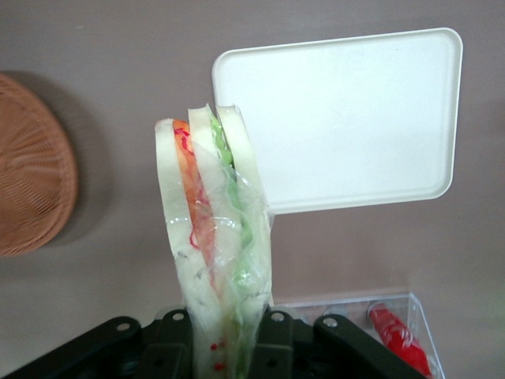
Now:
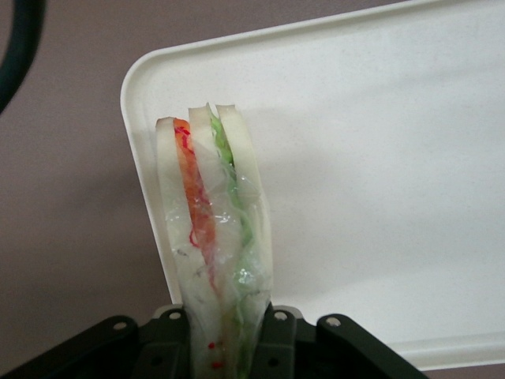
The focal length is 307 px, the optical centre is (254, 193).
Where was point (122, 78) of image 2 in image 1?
[213, 60]
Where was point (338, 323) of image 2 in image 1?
on the gripper
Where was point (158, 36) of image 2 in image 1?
[232, 43]
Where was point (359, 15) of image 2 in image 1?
[318, 42]
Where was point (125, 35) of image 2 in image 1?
[217, 41]
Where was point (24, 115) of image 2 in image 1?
[165, 73]
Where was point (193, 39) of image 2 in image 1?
[247, 45]
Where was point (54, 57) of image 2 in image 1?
[184, 48]
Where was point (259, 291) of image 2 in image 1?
moved
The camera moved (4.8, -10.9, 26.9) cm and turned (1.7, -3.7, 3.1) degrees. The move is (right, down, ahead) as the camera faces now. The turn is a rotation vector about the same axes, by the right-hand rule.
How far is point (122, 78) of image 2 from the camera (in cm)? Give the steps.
Same point in image 1: (213, 60)
Lens distortion: small
Without the rotation = (213, 60) rotated by (-1.7, 3.7, -3.1) degrees = (227, 73)
Disparity in x = 227 - 122 = 105 px
Pixels from centre = 227 - 254 = -27 px
Depth = (focal length × move right - pixels from centre × move ahead) / disparity = (307 × 4.8 - (-27) × 26.9) / 105 = (1473.6 - (-726.3)) / 105 = 2199.9 / 105 = 21.0 cm
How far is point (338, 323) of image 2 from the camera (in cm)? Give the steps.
Same point in image 1: it moves with the camera, so can't triangulate
Depth ≈ 10.9 cm
